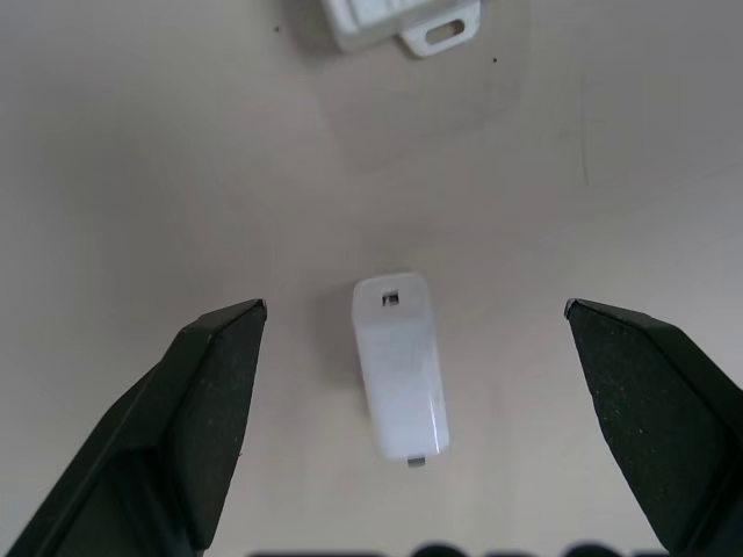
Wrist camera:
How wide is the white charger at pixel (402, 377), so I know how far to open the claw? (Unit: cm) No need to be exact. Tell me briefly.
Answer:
Side to side, the width of the white charger at pixel (402, 377) is about 2 cm.
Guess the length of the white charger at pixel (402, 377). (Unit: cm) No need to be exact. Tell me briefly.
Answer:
At its longest, the white charger at pixel (402, 377) measures roughly 6 cm.
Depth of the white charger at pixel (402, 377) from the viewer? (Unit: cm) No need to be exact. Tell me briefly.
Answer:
The white charger at pixel (402, 377) lies at roughly 13 cm from the camera.
